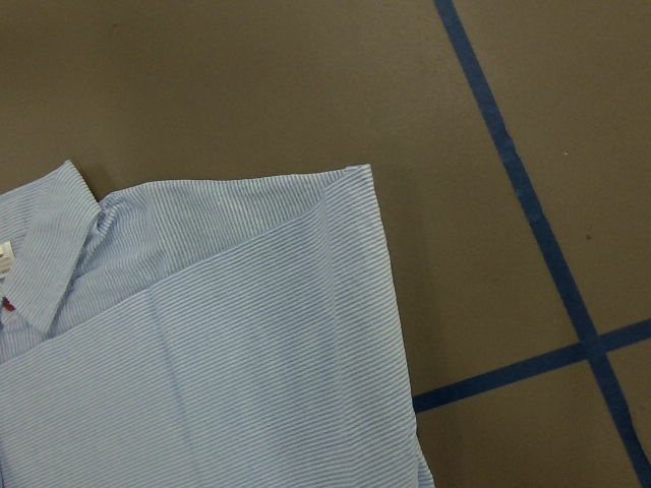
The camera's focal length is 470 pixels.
Depth to pixel (349, 87), please.
A) 30.3 centimetres
B) 16.3 centimetres
-> A
Depth to pixel (237, 416), please.
A) 71.3 centimetres
B) 110.2 centimetres
C) 29.9 centimetres
D) 46.1 centimetres
-> C
Depth to pixel (134, 108), please.
A) 33.9 centimetres
B) 129.4 centimetres
C) 66.2 centimetres
-> A
Depth to pixel (311, 188), please.
A) 29.9 centimetres
B) 19.1 centimetres
-> A
Depth to pixel (58, 184), please.
A) 33.2 centimetres
B) 17.6 centimetres
C) 62.5 centimetres
-> A
